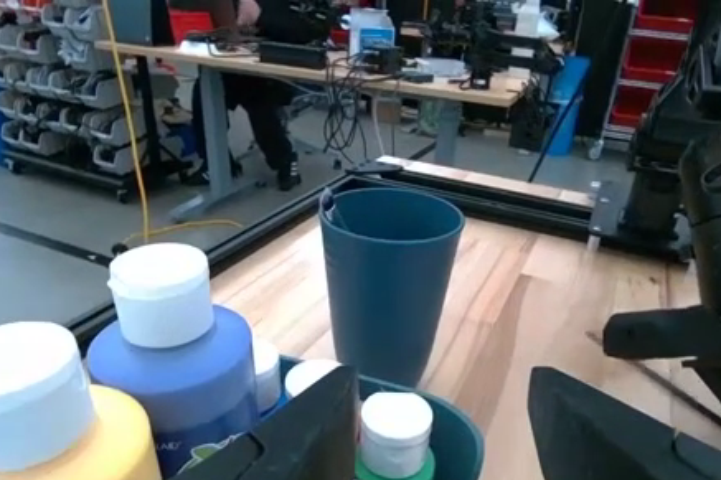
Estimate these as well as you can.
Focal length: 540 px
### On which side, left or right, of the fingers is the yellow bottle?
left

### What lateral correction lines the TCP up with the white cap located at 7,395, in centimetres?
left 8.7 centimeters

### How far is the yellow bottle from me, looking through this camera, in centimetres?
roughly 11.4 centimeters

